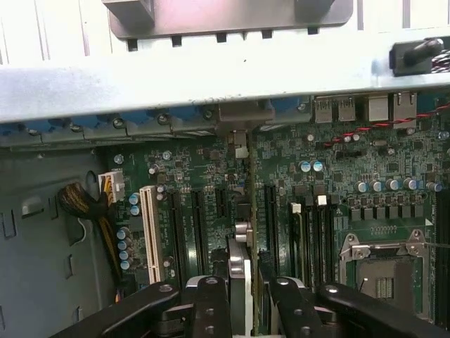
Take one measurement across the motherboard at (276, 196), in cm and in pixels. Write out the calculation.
Physical size ≈ 26.8 cm
Opposite edges: (124, 179), (437, 214)
Size in the image = sqrt((437 - 124)^2 + (214 - 179)^2) = 315 px
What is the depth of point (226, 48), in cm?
7.9
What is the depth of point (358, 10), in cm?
23.6
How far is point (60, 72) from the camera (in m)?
0.081
